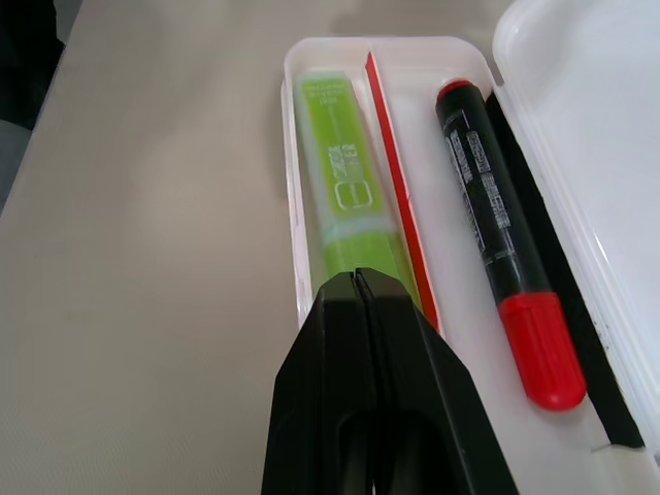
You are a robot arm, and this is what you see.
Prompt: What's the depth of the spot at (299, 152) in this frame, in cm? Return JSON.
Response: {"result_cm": 15.4}

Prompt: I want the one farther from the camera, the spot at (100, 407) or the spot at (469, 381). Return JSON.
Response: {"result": "spot at (100, 407)"}

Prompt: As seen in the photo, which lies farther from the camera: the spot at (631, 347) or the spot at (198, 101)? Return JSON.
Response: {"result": "spot at (198, 101)"}

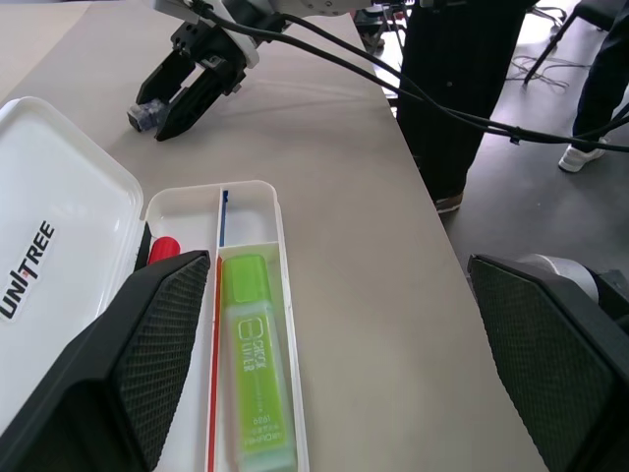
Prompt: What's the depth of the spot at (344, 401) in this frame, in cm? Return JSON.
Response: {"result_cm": 17.6}

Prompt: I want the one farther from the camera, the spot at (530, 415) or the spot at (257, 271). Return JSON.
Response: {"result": "spot at (257, 271)"}

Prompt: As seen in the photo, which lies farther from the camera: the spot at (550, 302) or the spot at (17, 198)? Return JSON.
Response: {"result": "spot at (17, 198)"}

